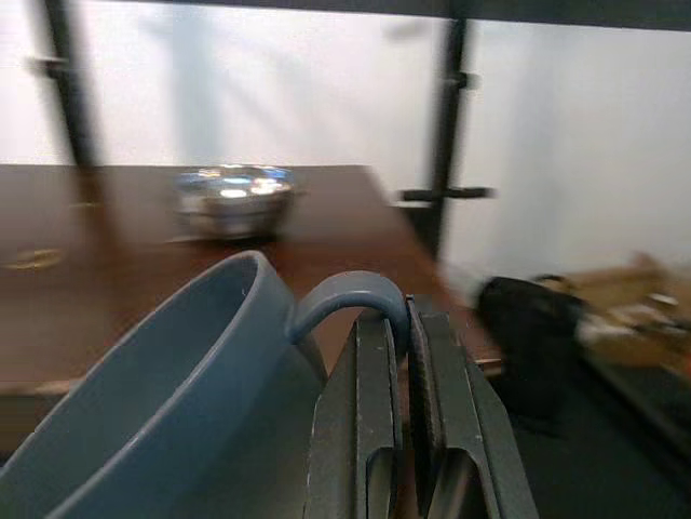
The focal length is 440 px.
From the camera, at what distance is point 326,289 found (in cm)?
10.7

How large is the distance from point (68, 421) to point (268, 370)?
0.117m

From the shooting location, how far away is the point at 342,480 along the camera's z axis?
6.3 centimetres

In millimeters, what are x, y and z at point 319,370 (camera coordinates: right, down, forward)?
(-7, 31, 117)

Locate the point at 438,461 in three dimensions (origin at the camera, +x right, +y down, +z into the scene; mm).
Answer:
(14, 32, 66)

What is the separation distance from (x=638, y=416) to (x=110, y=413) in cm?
116.2

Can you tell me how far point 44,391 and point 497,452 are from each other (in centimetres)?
31.9

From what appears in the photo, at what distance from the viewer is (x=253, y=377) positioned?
0.098 m

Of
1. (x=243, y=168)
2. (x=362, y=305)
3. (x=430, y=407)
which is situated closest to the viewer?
(x=430, y=407)

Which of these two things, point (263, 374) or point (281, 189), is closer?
point (263, 374)

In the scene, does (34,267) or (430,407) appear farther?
(34,267)

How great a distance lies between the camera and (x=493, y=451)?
0.220 ft

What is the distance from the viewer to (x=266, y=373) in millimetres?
101

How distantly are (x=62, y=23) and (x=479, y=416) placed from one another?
1.134 meters

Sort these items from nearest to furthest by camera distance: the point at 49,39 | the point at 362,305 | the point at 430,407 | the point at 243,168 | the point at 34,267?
the point at 430,407, the point at 362,305, the point at 34,267, the point at 243,168, the point at 49,39

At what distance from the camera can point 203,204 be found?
47.8 cm

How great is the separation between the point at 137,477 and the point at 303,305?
5.1 centimetres

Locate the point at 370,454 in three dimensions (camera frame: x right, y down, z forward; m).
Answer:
(0.004, 0.030, 0.065)

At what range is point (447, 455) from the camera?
0.066 metres

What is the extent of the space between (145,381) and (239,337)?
108mm

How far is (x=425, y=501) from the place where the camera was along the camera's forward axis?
0.069 metres

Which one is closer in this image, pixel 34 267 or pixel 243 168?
pixel 34 267

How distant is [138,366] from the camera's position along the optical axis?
181 millimetres
